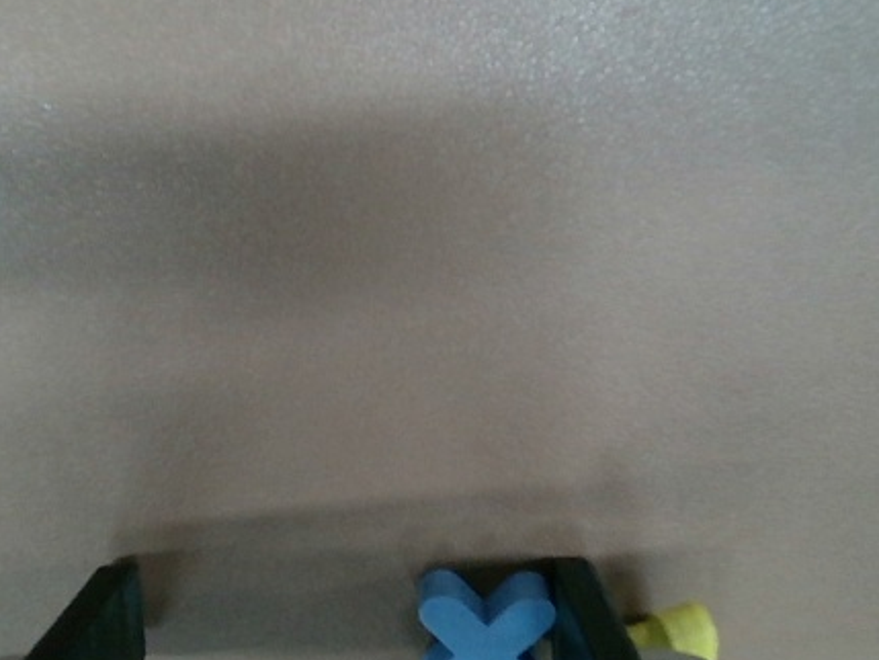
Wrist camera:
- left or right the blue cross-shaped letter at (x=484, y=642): Right.
